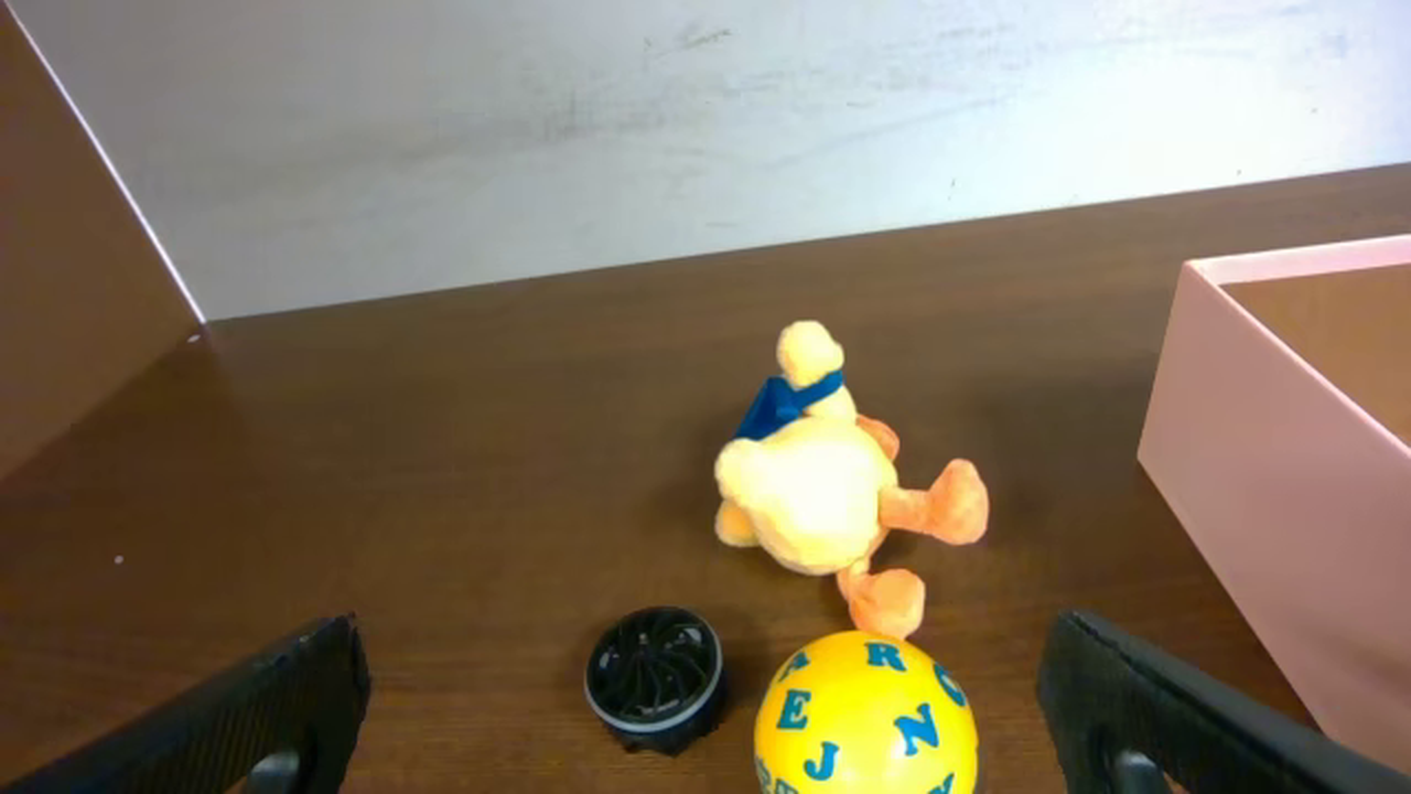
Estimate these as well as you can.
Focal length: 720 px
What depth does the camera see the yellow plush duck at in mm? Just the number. 286
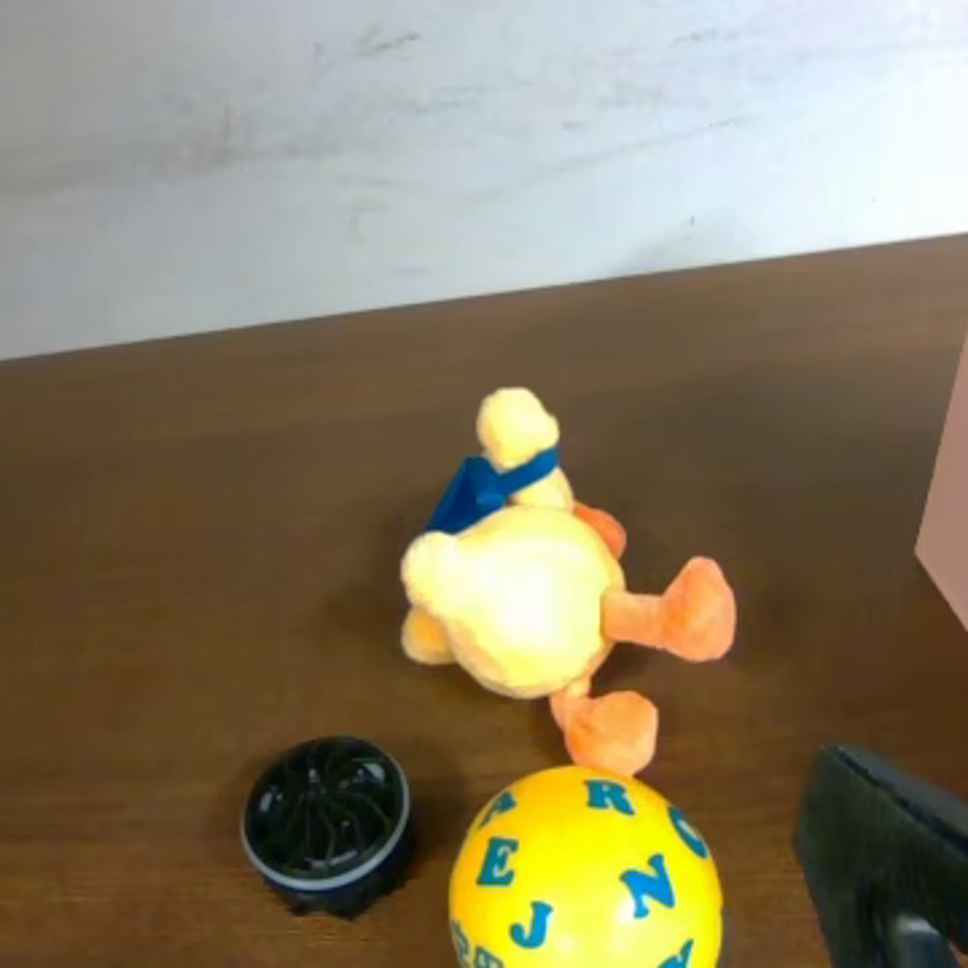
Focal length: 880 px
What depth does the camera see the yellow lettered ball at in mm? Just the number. 206
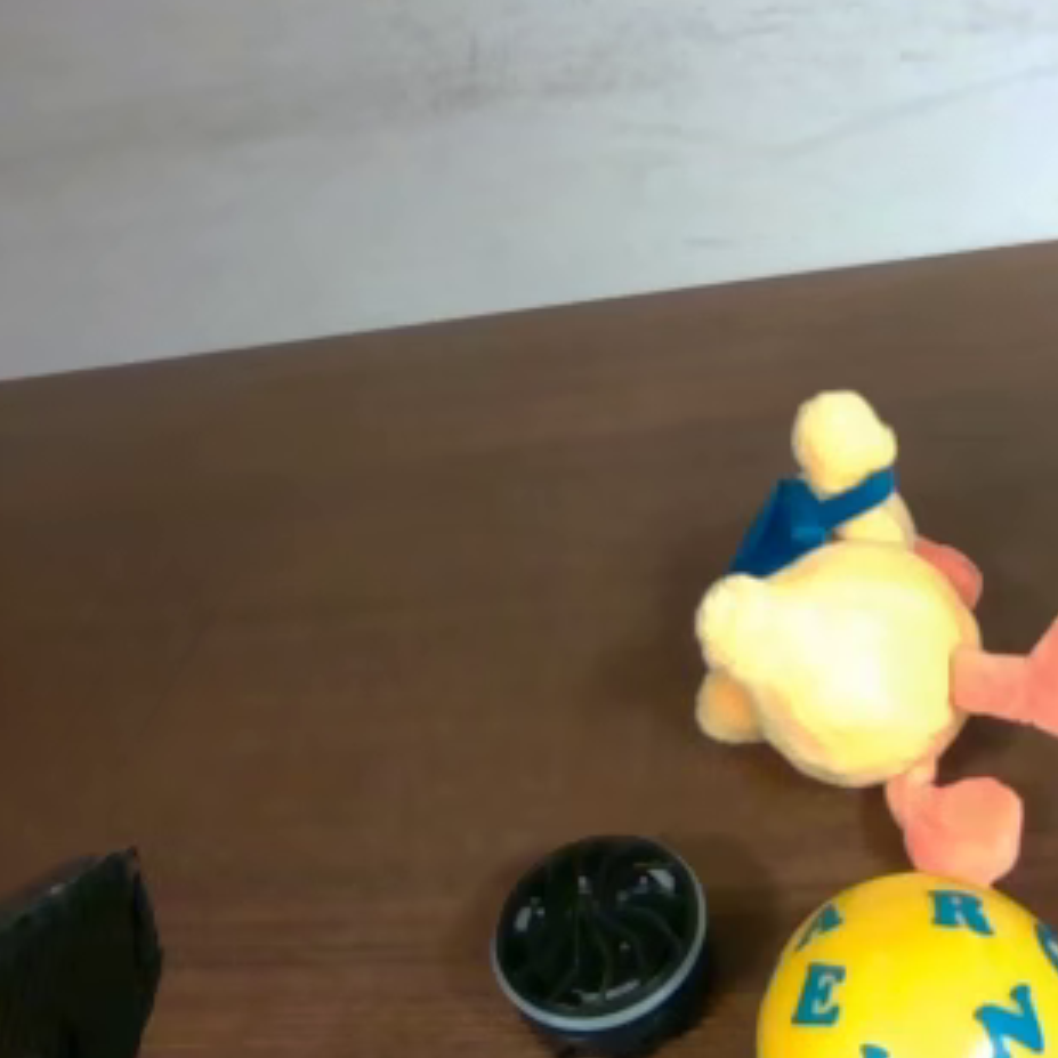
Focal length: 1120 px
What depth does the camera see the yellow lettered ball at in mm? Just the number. 206
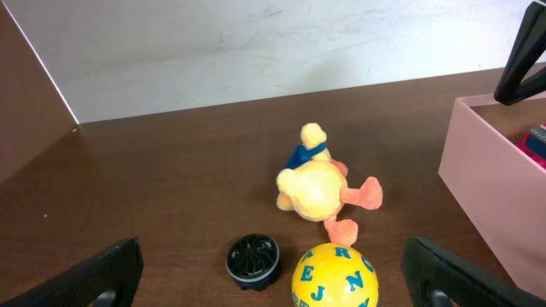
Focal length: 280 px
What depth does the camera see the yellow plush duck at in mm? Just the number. 285
